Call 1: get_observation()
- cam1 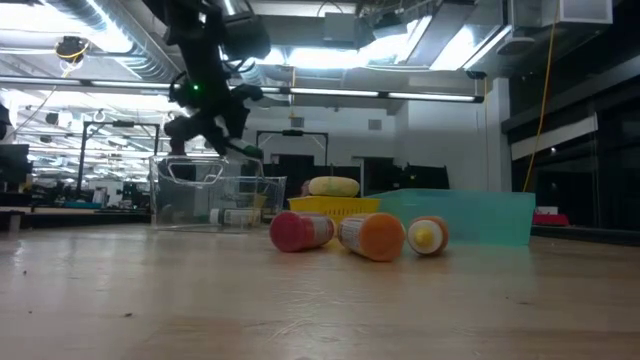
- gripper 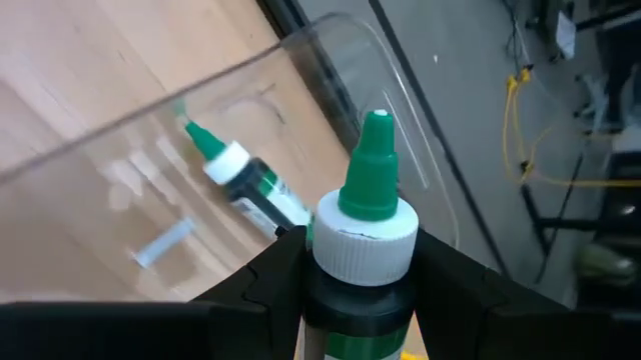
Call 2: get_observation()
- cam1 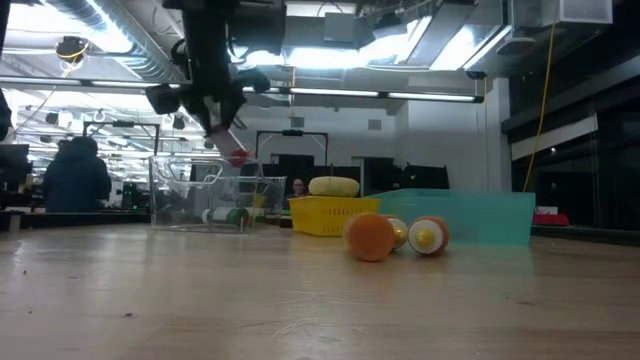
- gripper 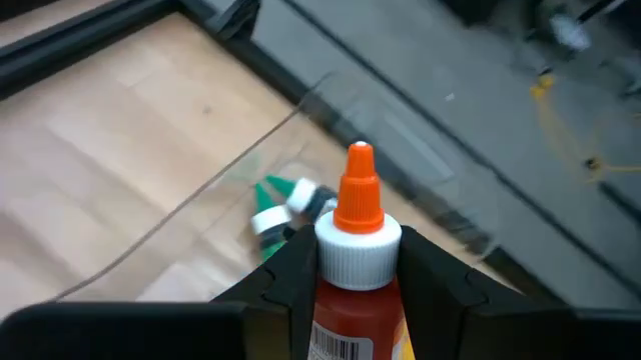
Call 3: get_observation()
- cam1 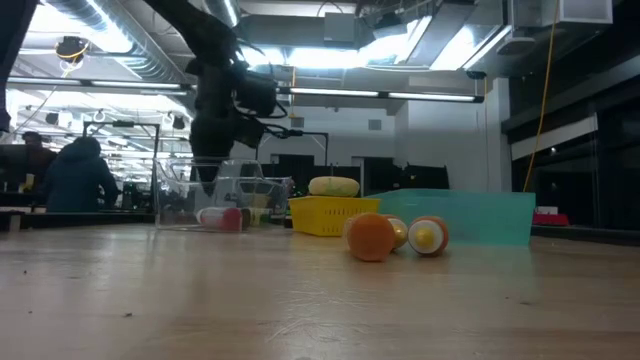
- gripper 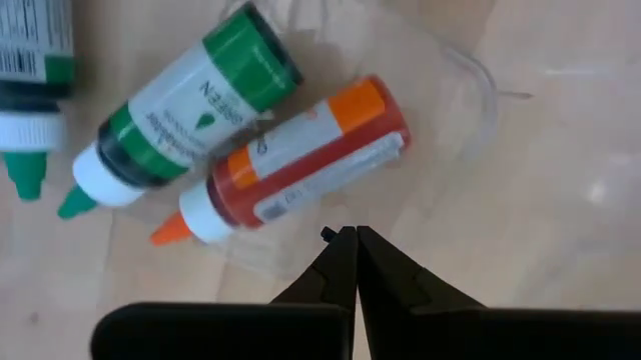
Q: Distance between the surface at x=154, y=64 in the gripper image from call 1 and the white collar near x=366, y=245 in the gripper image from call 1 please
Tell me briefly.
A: Looks like 0.20 metres.
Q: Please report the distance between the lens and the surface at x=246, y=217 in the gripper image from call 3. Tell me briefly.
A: 0.13 metres or so.
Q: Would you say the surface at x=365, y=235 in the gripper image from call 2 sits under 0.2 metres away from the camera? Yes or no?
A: yes
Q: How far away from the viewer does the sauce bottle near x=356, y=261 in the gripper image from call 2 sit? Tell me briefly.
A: Roughly 0.09 metres from the viewpoint.
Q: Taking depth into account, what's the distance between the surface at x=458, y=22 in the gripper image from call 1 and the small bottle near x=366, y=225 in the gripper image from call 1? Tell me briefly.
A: ~2.42 metres
